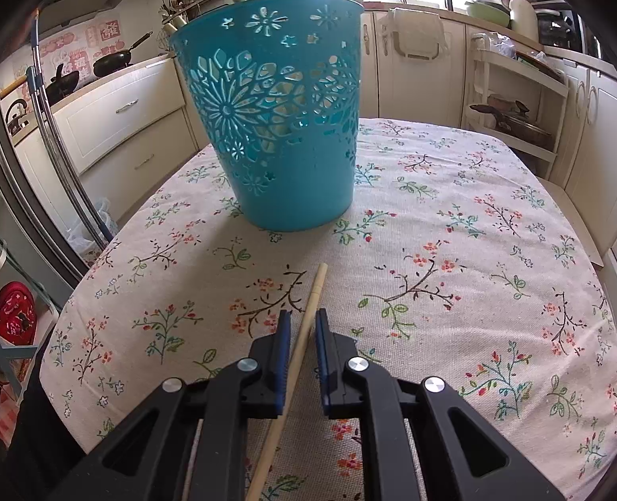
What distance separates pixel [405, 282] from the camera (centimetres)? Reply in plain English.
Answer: 13.8 cm from the camera.
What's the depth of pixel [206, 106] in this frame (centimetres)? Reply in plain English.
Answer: I'd estimate 11.7 cm.
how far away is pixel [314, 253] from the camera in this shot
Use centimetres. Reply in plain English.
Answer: Its depth is about 16.4 cm.
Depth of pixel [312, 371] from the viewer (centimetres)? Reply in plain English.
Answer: Around 10.8 cm.
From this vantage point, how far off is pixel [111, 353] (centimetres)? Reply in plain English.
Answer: 11.6 cm.
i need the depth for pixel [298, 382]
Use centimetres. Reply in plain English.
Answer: Somewhere near 10.5 cm.
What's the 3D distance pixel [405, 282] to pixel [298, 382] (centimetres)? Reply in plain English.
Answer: roughly 8.4 cm
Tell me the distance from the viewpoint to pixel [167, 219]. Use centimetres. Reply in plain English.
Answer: Somewhere near 21.9 cm.
